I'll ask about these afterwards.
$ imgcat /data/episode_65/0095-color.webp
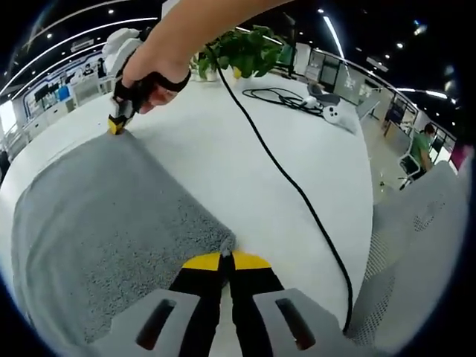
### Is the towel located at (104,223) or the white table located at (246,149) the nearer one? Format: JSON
{"estimate": "towel"}

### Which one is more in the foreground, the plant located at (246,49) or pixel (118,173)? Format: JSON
{"estimate": "pixel (118,173)"}

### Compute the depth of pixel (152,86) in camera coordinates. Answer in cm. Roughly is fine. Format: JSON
{"estimate_cm": 20}

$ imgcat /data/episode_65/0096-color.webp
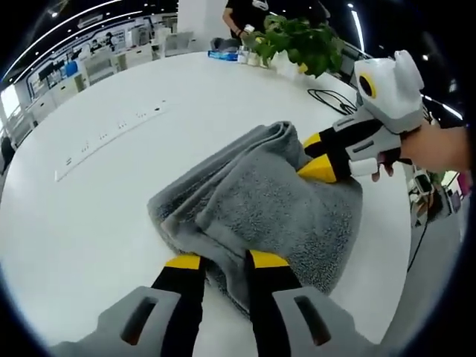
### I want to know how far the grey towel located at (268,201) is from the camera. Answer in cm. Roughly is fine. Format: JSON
{"estimate_cm": 14}

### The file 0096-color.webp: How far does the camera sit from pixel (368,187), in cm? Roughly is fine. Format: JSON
{"estimate_cm": 22}

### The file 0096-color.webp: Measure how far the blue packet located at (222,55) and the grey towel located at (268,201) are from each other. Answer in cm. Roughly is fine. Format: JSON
{"estimate_cm": 75}

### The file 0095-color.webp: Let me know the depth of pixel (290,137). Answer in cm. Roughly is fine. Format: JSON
{"estimate_cm": 30}

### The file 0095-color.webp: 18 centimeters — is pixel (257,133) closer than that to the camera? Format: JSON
{"estimate": false}

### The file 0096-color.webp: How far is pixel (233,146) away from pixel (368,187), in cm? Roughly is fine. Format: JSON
{"estimate_cm": 26}

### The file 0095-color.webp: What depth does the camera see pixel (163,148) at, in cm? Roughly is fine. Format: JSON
{"estimate_cm": 23}

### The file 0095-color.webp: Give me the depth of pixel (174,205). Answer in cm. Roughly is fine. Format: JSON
{"estimate_cm": 15}

